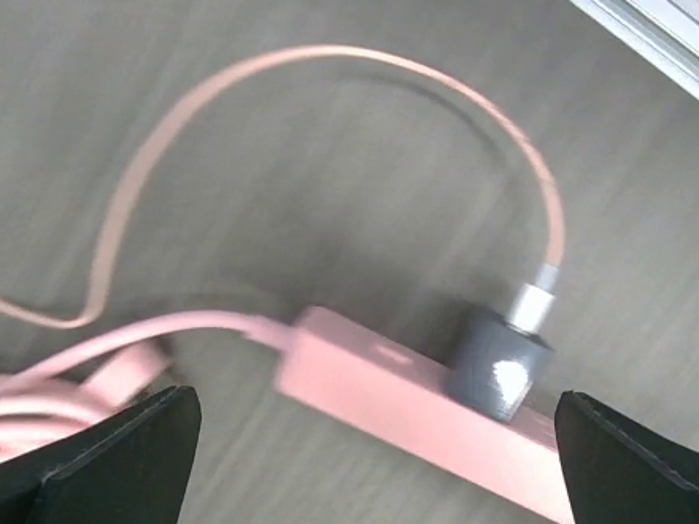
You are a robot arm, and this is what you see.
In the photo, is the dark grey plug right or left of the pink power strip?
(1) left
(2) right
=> 2
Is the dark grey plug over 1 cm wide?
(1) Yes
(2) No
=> 1
